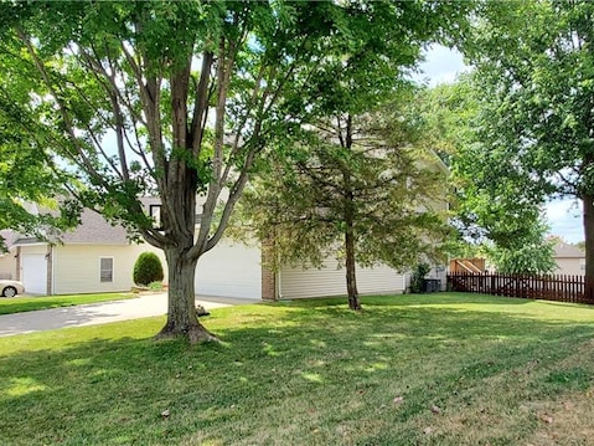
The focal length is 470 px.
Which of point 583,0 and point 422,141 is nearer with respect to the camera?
point 422,141

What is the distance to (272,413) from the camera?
4.66 metres

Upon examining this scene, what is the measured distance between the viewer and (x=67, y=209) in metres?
8.78

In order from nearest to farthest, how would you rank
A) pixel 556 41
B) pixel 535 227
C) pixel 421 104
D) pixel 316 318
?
pixel 316 318 < pixel 421 104 < pixel 556 41 < pixel 535 227

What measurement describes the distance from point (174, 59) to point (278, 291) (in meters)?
11.5

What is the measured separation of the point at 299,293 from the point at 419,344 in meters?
9.71

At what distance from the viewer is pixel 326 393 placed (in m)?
5.22

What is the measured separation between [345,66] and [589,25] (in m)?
12.6

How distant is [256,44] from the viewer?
8.33 m

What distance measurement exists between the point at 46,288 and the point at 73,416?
21.2 metres

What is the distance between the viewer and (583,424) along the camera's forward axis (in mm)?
3372

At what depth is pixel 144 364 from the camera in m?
7.01

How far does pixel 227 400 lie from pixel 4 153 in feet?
19.5

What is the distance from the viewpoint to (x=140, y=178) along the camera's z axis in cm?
882

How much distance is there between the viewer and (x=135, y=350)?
25.8ft

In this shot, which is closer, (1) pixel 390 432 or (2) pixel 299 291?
(1) pixel 390 432

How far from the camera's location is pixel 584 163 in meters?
16.4

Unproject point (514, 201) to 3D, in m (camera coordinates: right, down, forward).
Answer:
(8.12, -0.79, 17.58)

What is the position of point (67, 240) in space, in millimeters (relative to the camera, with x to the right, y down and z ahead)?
(-11162, 846, 23074)

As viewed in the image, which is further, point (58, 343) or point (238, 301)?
point (238, 301)

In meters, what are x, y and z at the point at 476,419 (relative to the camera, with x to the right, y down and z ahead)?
(1.44, 1.56, 3.75)

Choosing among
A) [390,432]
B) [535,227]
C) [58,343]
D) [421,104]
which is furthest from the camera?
[535,227]

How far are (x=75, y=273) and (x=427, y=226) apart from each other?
60.8 ft
